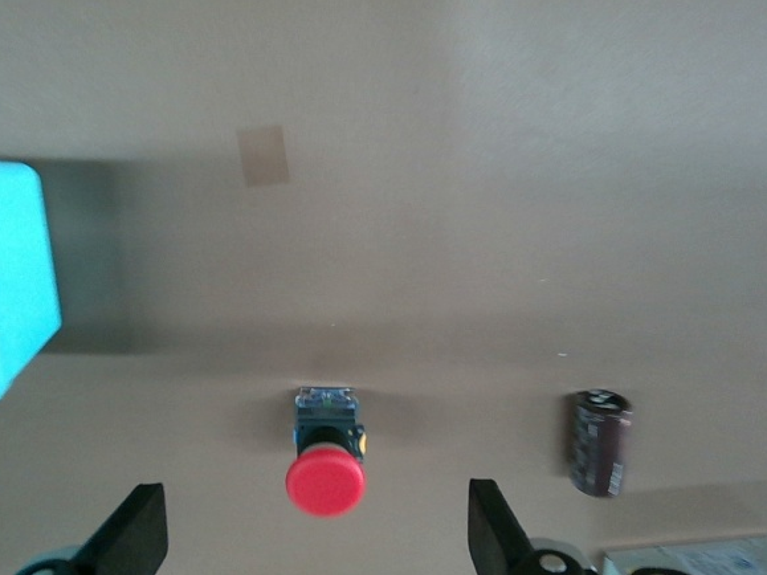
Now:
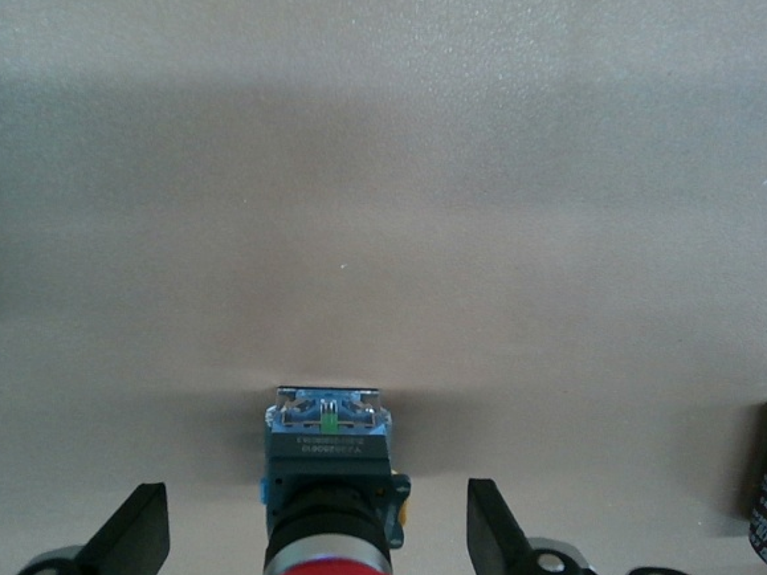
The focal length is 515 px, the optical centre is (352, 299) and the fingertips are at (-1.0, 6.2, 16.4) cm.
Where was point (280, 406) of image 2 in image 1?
[302, 396]
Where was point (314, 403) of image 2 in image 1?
[319, 395]
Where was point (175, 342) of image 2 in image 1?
[248, 364]
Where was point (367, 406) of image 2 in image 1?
[347, 396]
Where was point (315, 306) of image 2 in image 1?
[319, 344]
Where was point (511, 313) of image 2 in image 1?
[421, 346]
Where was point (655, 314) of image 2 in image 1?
[496, 346]
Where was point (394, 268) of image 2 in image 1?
[358, 325]
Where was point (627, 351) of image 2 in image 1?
[484, 366]
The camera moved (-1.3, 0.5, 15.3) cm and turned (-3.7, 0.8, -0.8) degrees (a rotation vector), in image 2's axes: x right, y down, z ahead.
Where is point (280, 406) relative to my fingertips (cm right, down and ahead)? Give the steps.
Match in image 1: (302, 396)
Lens distortion: small
Corrected for the turn = (302, 396) rotated by (3.7, -0.8, 0.8) degrees = (294, 361)
Shift in y = 361 - 406 = -45 px
Pixels from centre = 361 - 299 = 62 px
Depth = (focal length * move down - pixels from centre * move ahead) / shift = (515 * 0.5 - 62 * 15.3) / (-45) = (257.5 - 948.6) / (-45) = -691.1 / (-45) = 15.4 cm
Right of the camera = (x - centre x) * depth / focal length = (280 - 352) * 15.4 / 515 = -2.2 cm
Down from the camera = (y - centre y) * depth / focal length = (406 - 299) * 15.4 / 515 = 3.2 cm
From the fingertips = (right, down, depth) - fingertips = (-2.2, 3.2, 15.4) - (-1.0, 6.2, 16.4) = (-1.2, -3.0, -1.0) cm
Is that point where the fingertips would close? no
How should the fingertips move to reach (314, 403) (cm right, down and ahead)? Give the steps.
Match in image 1: (319, 395)
Lens distortion: small
Corrected for the turn = (319, 395) rotated by (3.7, -0.8, 0.8) degrees = (311, 361)
Shift in y = 361 - 403 = -42 px
Pixels from centre = 361 - 299 = 62 px
Depth = (focal length * move down - pixels from centre * move ahead) / shift = (515 * 0.5 - 62 * 15.3) / (-42) = (257.5 - 948.6) / (-42) = -691.1 / (-42) = 16.5 cm
Right of the camera = (x - centre x) * depth / focal length = (314 - 352) * 16.5 / 515 = -1.2 cm
Down from the camera = (y - centre y) * depth / focal length = (403 - 299) * 16.5 / 515 = 3.3 cm
From the fingertips = (right, down, depth) - fingertips = (-1.2, 3.3, 16.5) - (-1.0, 6.2, 16.4) = (-0.2, -2.9, 0.1) cm
Is that point where the fingertips would close? no
